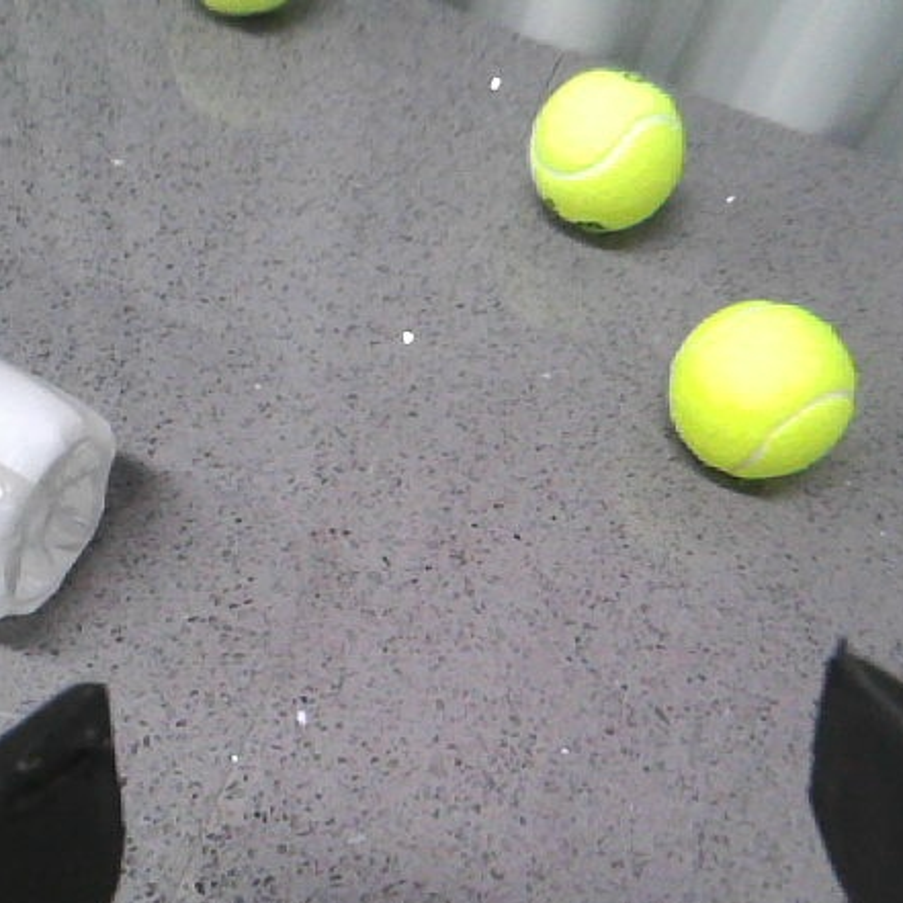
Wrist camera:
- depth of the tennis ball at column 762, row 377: 35.9 cm.
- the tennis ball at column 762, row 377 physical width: 6.5 cm.
